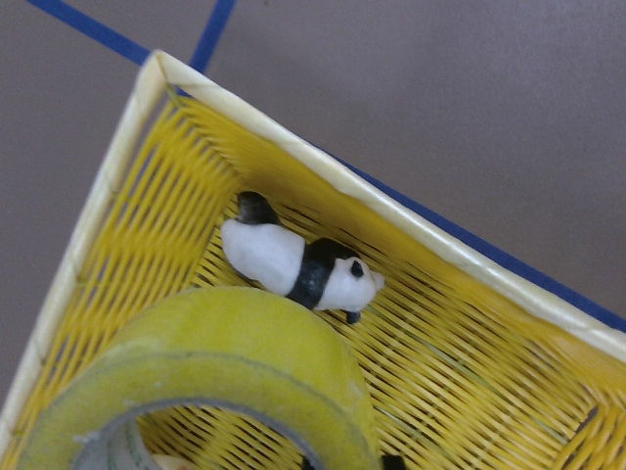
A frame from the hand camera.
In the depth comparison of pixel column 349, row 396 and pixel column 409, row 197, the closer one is pixel column 349, row 396.
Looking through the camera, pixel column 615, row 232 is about 22.7cm away.
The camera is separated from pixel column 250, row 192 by 23.8cm.
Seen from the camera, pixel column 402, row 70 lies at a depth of 23.5cm.
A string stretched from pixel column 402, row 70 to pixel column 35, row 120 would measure 21.8cm.
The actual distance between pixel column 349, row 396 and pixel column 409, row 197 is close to 15.1cm.
